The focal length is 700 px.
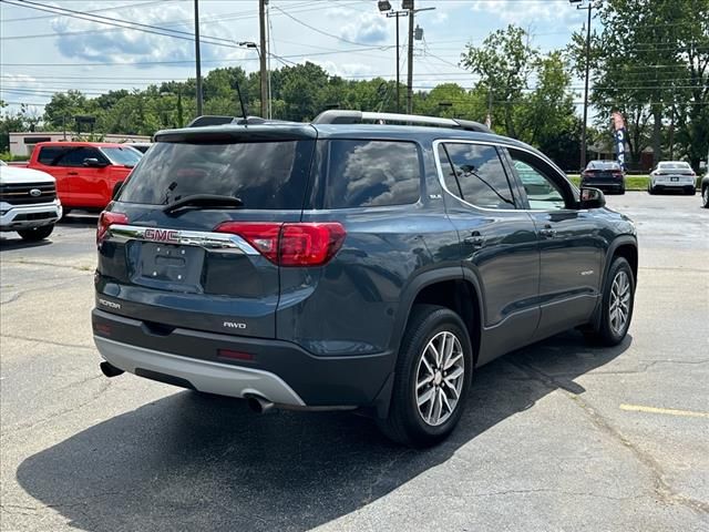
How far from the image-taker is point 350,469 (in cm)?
378

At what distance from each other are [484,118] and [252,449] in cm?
7000

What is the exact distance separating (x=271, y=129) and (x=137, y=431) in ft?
6.85

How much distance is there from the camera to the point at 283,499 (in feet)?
11.3

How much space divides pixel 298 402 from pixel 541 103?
67583mm

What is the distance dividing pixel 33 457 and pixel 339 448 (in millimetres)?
1752

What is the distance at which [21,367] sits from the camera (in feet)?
18.7

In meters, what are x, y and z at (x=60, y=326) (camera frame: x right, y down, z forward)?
(-2.99, 0.61, 7.09)

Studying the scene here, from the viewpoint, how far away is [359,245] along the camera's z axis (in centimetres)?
347

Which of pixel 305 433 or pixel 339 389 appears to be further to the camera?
pixel 305 433

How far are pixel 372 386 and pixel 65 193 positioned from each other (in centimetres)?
1647

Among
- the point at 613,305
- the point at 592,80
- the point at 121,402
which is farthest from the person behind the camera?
the point at 592,80

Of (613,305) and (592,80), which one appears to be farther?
(592,80)

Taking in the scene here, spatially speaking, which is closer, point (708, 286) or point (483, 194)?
point (483, 194)

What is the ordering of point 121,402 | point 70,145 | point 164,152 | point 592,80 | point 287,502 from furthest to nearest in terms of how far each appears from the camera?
point 592,80 → point 70,145 → point 121,402 → point 164,152 → point 287,502

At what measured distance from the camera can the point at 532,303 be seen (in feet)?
15.9

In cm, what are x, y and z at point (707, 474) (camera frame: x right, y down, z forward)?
(184, 109, 363)

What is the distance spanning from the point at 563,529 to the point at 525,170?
2.82 m

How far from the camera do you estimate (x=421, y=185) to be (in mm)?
4035

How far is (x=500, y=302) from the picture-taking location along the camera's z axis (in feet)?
14.8

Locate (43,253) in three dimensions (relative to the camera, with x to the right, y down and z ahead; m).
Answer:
(-5.62, -0.23, 12.59)

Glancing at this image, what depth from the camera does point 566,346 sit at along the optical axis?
6.16 m

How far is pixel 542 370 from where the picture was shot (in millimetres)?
5441
